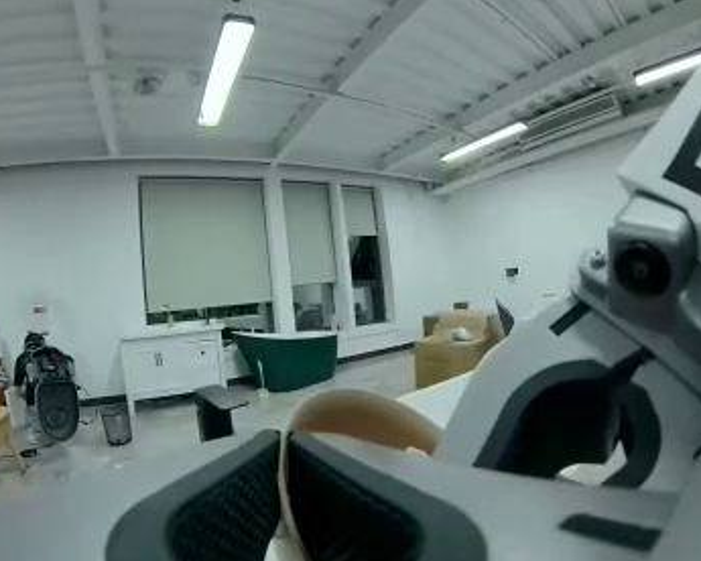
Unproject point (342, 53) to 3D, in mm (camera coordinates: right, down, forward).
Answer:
(14, -1829, 2189)

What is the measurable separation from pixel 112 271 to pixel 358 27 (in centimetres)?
328.0

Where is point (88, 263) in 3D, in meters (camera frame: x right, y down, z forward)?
(-2.750, -0.200, 2.500)

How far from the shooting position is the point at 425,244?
205.46 inches

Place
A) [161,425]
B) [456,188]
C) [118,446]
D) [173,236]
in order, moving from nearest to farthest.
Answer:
[118,446]
[161,425]
[173,236]
[456,188]

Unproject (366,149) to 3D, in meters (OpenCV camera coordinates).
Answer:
(0.273, -1.831, 4.188)

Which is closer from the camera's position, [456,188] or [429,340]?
[429,340]

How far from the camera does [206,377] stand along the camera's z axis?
2.695 meters

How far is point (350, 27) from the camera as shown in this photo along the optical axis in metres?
1.908

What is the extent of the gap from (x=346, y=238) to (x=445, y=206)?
7.365 feet

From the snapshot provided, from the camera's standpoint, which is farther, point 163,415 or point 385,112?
point 385,112

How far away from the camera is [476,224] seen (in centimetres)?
511.3

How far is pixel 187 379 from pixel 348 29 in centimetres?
330.2

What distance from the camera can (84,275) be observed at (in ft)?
8.080

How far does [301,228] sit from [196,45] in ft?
8.695

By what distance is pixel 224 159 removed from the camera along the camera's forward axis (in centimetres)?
348.9

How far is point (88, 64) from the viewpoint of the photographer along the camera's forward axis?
1284mm

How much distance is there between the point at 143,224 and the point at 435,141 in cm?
368.6

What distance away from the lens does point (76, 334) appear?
235.0 cm

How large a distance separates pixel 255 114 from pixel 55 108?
1941 mm

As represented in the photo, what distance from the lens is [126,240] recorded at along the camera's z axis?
278.1 cm

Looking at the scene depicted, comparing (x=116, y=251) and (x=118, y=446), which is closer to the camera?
(x=118, y=446)

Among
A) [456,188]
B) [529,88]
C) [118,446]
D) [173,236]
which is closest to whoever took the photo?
[118,446]
